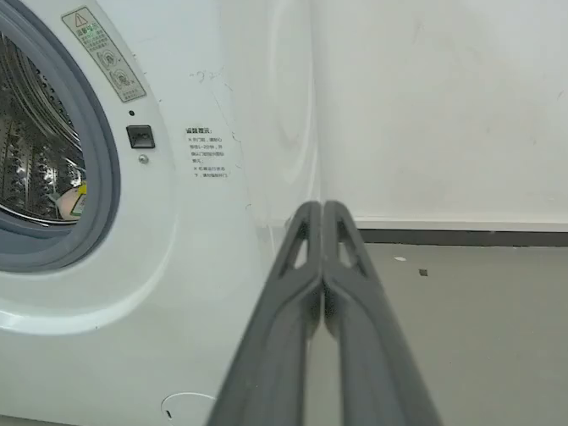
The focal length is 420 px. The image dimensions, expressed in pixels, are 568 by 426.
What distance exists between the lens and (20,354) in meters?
0.579

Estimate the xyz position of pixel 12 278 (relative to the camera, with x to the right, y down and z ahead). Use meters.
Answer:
(-0.331, 0.079, 0.532)

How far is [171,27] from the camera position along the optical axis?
1.014 ft

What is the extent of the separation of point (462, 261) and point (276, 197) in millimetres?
603

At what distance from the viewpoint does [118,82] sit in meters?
0.362

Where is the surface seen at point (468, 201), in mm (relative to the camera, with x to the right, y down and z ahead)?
(405, -24, 892)

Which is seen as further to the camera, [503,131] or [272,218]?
[503,131]

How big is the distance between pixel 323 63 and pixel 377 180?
10.96 inches

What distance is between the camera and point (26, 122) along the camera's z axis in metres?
0.761

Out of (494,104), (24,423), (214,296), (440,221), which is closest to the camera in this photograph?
(214,296)

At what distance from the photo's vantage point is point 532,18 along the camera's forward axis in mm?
688

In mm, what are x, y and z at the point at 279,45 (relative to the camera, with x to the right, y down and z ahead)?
(-6, -200, 489)

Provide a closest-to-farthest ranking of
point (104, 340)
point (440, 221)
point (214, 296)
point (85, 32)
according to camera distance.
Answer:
point (85, 32) < point (214, 296) < point (104, 340) < point (440, 221)

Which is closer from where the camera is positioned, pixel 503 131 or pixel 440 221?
pixel 503 131

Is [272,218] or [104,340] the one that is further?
[104,340]

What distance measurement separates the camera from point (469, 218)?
91.1 centimetres

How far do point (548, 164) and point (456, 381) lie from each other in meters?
0.481

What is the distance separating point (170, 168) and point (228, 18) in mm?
149

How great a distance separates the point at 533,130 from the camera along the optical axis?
788 millimetres

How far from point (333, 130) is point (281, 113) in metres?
0.378

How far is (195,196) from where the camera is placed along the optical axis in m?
0.386

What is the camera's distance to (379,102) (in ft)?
2.676

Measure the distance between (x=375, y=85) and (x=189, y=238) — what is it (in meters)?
0.546
